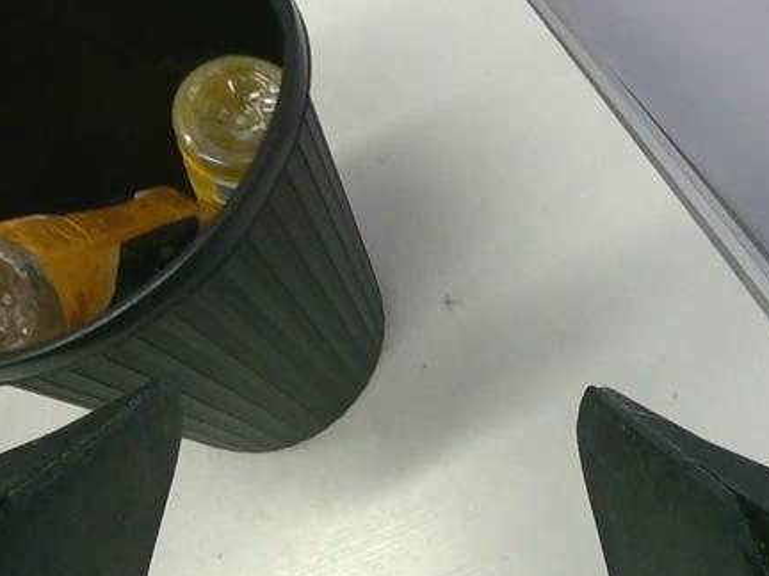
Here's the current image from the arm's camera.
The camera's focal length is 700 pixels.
the yellow-labelled bottle at column 226, row 98 along-axis offset from fingertips (millimetres) ... 225
fingertip distance (the bin at column 13, row 93) (millimetres) ... 343
the yellow-labelled bottle at column 226, row 98 lateral displacement from the gripper axis (millimetres) ... 80 to the left
